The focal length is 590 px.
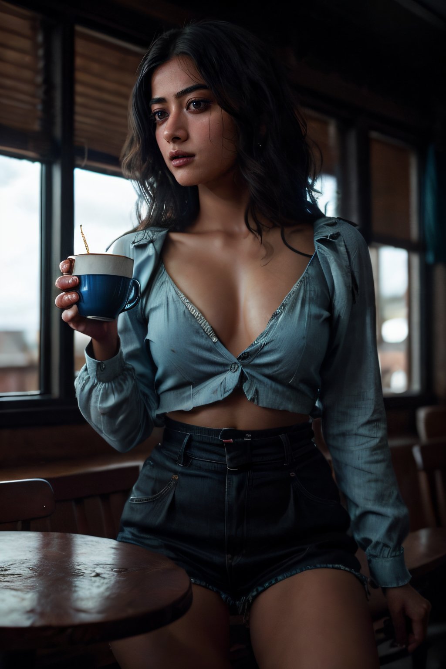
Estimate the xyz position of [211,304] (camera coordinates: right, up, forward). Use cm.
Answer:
(-2, 6, 124)

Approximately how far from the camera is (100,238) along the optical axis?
8.68ft

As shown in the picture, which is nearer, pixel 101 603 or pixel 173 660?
pixel 101 603

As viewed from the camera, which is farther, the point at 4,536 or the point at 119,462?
the point at 119,462

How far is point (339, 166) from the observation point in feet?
13.1

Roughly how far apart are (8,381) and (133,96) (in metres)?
1.59

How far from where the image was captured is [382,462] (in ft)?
3.97

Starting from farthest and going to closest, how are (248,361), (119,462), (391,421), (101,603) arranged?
(391,421) → (119,462) → (248,361) → (101,603)

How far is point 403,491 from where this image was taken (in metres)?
3.55

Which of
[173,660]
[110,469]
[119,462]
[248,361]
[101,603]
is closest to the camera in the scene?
[101,603]

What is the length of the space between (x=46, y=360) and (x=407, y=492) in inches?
90.7

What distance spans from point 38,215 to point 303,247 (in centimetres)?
157

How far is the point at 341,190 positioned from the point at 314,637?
11.3 ft

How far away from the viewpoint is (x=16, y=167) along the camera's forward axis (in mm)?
2457

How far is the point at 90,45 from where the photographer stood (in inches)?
106

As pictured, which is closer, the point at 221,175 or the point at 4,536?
the point at 4,536

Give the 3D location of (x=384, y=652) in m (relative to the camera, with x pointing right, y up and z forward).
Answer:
(0.54, -1.06, 1.95)

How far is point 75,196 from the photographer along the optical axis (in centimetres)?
258

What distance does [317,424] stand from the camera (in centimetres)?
276

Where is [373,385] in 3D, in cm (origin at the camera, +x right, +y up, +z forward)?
(32, -11, 124)

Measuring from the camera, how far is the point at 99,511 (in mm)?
2248

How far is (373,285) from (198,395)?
1.55 feet

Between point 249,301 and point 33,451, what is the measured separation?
148cm
